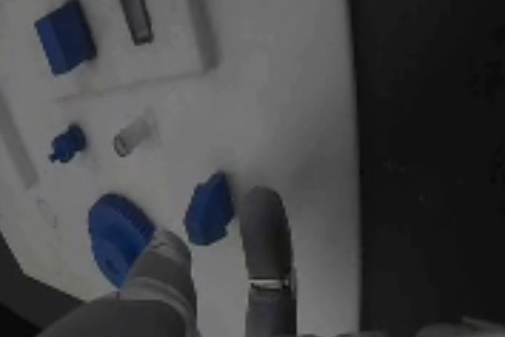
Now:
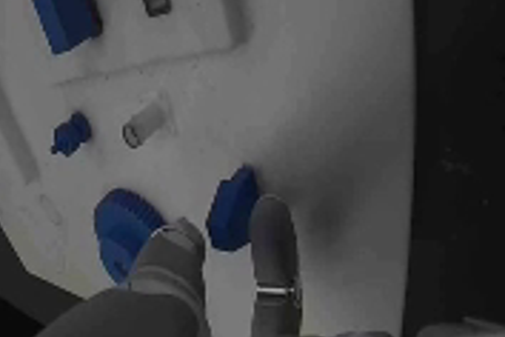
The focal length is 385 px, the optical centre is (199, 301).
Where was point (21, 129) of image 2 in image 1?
[22, 139]
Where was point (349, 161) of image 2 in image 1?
[305, 166]
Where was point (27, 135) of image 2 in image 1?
[27, 145]
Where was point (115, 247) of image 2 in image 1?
[107, 245]
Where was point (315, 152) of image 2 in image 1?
[276, 159]
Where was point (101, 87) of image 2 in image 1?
[94, 103]
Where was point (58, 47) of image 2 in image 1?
[58, 68]
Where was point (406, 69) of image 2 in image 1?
[347, 87]
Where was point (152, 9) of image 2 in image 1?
[138, 39]
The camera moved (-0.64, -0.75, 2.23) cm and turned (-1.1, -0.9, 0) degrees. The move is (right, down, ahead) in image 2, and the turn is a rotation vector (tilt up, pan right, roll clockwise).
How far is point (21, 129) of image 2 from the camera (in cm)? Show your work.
Match in image 1: (22, 139)
Lens distortion: too large to triangulate
Depth ≈ 22.9 cm
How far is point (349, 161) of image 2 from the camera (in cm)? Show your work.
Match in image 1: (305, 166)
Lens distortion: too large to triangulate
Depth ≈ 11.8 cm
